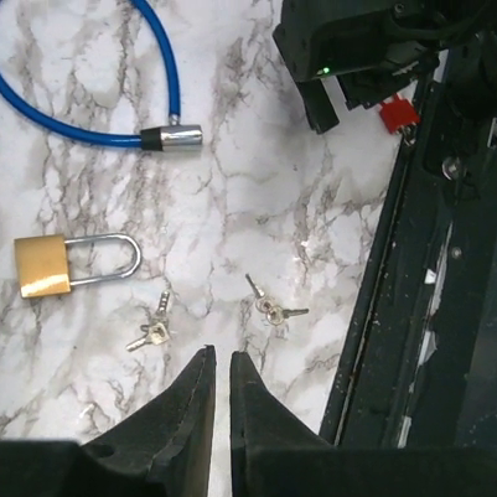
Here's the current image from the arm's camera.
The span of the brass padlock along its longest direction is 0.113 m.
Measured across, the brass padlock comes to 0.048 m.
